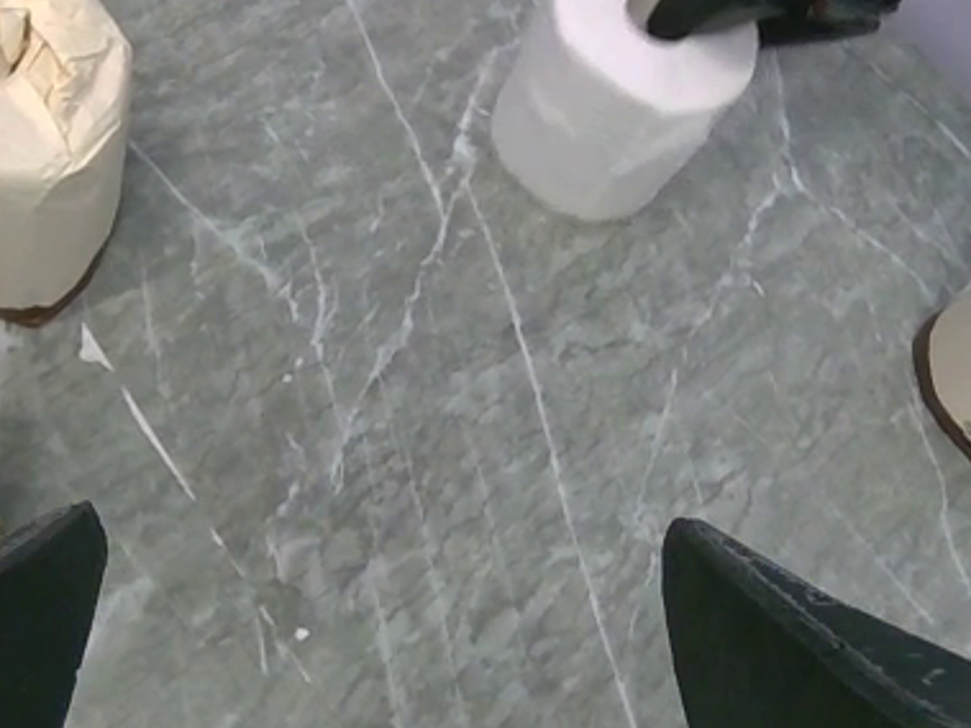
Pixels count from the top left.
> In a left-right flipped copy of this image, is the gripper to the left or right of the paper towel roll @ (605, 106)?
Right.
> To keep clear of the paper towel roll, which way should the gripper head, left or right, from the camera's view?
Left.
